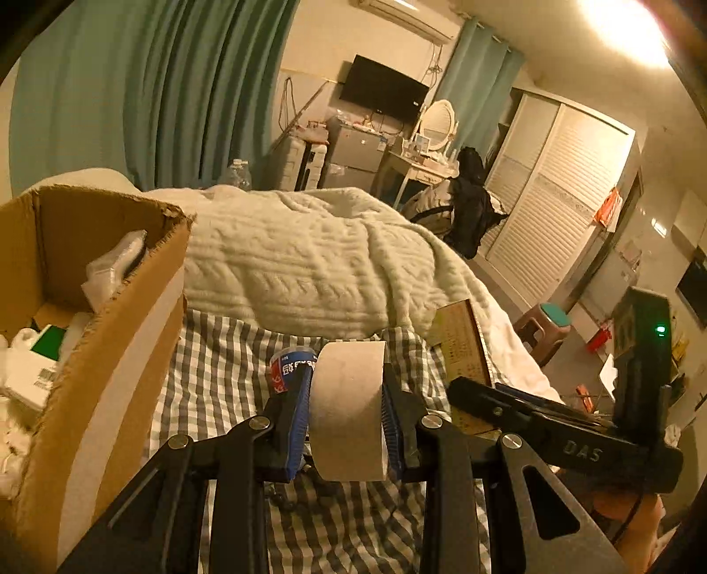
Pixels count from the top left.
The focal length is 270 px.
(1) Locate the open cardboard box and estimate the distance from the camera (centimeters). Answer in JSON.
Solution: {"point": [111, 336], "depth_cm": 9.2}
(2) Judging from the image, how far is the spot at pixel (409,451) from the cream knitted blanket near (309,256)? Use centimeters. Answer in JSON.
Solution: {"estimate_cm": 30.6}
